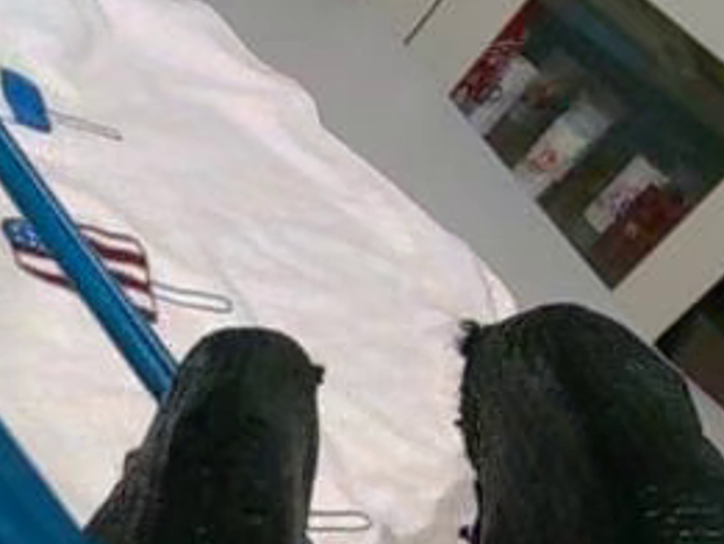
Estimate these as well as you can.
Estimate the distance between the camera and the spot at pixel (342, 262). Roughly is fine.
45 centimeters

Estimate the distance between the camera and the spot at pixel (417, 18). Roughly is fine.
110 centimeters

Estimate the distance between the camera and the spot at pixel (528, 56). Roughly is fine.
112 centimeters

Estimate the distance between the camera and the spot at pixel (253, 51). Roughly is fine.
59 centimeters

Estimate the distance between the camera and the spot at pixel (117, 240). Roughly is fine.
35 centimeters

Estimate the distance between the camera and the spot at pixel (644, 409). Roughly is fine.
8 centimeters

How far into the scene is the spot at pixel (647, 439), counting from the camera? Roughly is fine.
8 centimeters

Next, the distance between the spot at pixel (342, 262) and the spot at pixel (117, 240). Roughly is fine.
12 centimeters

